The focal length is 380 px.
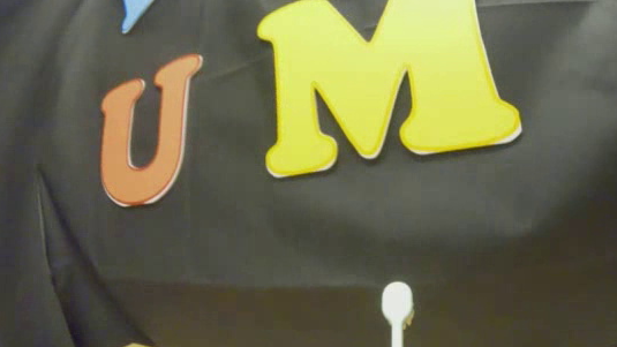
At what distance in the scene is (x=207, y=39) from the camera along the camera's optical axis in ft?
2.04

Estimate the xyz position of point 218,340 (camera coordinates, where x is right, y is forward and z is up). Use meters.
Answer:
(-0.166, 0.547, -0.303)

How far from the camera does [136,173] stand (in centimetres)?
63.7

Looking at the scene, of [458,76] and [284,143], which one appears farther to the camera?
[284,143]

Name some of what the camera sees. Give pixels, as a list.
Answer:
- toothbrush (396, 330)

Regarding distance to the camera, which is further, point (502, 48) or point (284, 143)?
point (284, 143)

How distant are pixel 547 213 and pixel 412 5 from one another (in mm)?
364

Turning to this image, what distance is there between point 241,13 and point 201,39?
93mm

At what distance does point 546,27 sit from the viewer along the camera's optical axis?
366mm

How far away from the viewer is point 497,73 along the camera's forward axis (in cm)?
39.7

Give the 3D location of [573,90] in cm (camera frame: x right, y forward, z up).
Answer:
(30.4, 34.6, 12.2)

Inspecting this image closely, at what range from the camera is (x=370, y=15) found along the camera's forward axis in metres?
0.48

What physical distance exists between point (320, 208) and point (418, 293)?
7.10 inches

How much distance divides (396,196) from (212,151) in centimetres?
29.7

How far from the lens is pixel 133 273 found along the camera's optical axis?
60.3 centimetres

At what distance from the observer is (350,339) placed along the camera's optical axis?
0.47 metres

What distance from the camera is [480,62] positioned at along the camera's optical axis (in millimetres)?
407

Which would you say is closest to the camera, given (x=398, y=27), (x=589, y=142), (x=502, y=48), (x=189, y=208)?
(x=589, y=142)
